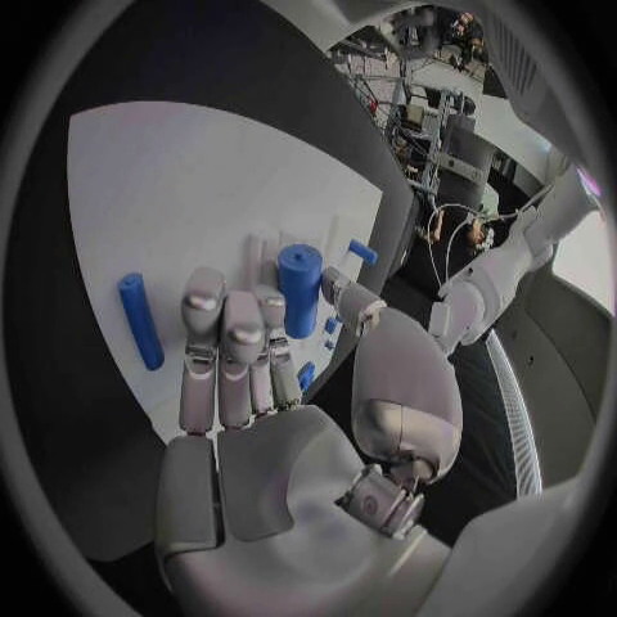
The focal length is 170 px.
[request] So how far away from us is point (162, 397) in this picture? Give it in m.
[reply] 0.113 m
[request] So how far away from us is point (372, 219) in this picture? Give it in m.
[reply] 0.292 m
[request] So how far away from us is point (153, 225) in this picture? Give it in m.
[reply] 0.071 m
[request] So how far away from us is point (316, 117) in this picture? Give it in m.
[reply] 0.117 m
